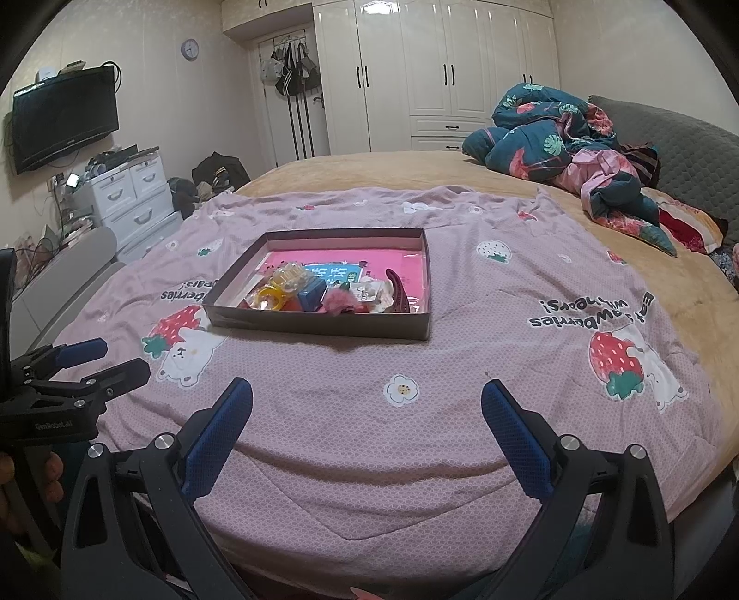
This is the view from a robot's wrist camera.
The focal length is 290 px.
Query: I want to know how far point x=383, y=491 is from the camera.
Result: 18.1 centimetres
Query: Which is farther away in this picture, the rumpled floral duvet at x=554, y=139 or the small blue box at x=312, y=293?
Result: The rumpled floral duvet
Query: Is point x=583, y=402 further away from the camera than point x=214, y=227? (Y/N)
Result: N
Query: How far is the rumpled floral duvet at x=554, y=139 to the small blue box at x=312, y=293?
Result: 111.7 centimetres
